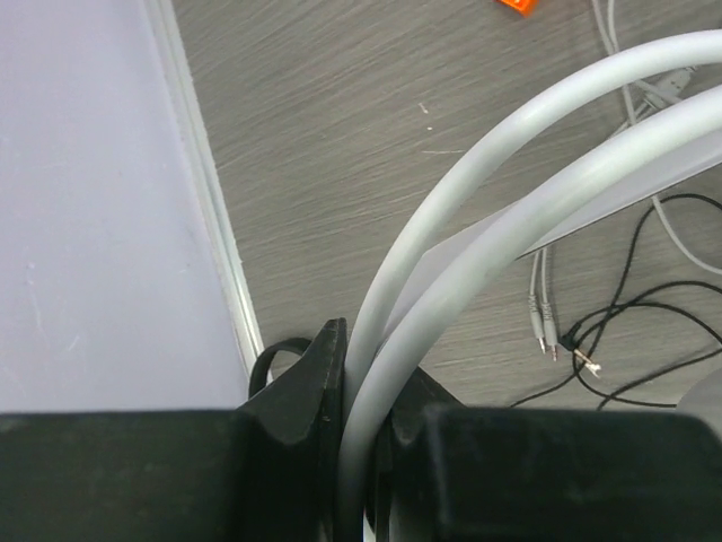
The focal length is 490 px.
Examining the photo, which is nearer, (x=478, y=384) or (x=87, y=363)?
(x=478, y=384)

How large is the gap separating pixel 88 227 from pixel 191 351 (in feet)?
0.562

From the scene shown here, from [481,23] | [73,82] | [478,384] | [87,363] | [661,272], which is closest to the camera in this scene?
[661,272]

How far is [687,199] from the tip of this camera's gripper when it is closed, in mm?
290

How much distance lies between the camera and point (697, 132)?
0.082 meters

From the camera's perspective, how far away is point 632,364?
13.98 inches

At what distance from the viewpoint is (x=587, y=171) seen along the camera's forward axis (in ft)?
0.260

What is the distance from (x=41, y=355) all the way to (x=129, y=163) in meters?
0.228

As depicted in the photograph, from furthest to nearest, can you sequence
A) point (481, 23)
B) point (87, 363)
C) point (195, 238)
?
point (195, 238) → point (87, 363) → point (481, 23)

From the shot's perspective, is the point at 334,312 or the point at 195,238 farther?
the point at 195,238

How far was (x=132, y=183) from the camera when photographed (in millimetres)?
540

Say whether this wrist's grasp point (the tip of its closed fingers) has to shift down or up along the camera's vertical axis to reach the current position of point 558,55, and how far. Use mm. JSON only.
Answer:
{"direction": "up", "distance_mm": 174}

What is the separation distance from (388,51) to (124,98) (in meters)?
0.325

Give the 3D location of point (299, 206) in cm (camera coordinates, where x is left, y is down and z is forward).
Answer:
(6.1, -6.4, 48.3)

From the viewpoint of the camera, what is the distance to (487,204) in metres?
0.391

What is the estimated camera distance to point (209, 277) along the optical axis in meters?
0.602

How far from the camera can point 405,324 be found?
0.271 feet

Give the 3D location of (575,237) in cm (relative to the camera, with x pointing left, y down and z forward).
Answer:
(-16.1, -2.5, 36.2)

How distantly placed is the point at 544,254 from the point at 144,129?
1.528ft

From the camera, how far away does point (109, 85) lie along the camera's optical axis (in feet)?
1.779

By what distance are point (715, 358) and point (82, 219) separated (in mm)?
553

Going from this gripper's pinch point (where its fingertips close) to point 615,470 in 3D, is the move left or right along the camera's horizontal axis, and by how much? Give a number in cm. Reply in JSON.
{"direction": "right", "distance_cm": 1.7}

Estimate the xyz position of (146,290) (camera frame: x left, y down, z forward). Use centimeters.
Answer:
(23.1, 2.1, 52.5)

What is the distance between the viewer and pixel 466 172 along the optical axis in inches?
3.80

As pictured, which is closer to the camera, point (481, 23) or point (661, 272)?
point (661, 272)

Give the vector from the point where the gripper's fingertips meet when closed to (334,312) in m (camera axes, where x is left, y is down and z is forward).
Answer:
(0.025, 0.022, 0.330)

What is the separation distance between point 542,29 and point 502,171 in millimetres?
104
